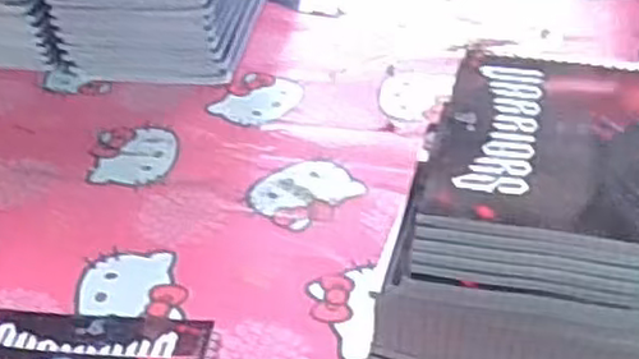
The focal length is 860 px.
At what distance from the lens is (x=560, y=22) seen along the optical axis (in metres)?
0.843

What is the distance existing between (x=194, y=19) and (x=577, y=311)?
480mm

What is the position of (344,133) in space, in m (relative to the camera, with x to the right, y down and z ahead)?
(0.021, -0.039, 0.720)

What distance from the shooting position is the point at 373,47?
32.68 inches

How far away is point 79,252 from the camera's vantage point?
620 millimetres

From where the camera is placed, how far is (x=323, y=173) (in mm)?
679

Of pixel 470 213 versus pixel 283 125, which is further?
pixel 283 125

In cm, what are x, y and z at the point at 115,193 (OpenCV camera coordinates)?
(-16.0, 1.1, 67.2)

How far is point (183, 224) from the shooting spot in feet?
2.102

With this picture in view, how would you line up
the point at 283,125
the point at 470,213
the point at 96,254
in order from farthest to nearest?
the point at 283,125, the point at 96,254, the point at 470,213

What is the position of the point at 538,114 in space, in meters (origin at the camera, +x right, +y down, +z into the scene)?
(0.111, -0.034, 0.436)

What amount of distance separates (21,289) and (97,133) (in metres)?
0.179

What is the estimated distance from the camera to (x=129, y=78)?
0.804 metres

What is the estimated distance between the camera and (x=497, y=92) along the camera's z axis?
0.455m

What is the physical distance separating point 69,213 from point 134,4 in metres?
0.222

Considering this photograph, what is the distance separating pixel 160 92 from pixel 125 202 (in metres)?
0.154

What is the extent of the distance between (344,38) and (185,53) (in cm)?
16.5

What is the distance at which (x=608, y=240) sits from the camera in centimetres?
36.3

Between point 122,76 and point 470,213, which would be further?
point 122,76

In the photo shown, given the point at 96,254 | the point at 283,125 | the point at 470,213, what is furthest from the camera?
the point at 283,125

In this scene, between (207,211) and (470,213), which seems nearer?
(470,213)

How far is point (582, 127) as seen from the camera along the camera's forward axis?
0.423 meters

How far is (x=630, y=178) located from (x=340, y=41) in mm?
489
